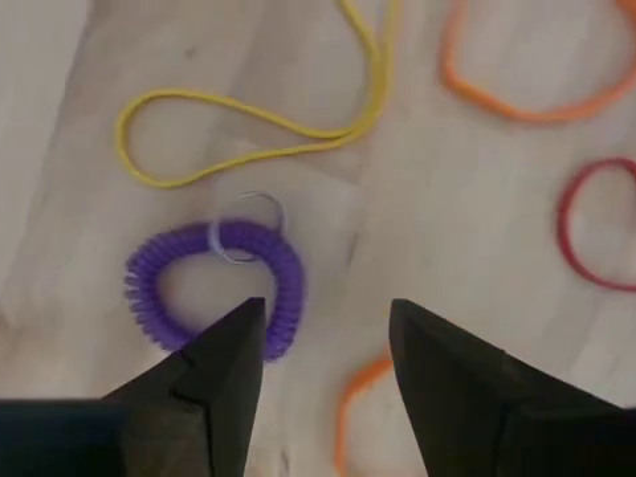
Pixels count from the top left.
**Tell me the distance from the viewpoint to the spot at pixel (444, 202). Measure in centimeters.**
13.7 cm or so.

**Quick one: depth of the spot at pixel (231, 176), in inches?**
That's 5.1 in.

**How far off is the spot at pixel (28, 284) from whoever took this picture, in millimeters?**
It's 127 mm away.

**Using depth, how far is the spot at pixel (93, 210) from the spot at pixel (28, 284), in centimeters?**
I'd say 3.1 cm.

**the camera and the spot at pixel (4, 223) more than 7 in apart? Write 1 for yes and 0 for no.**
0

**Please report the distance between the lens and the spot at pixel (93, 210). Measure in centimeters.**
Close to 12.7 cm.

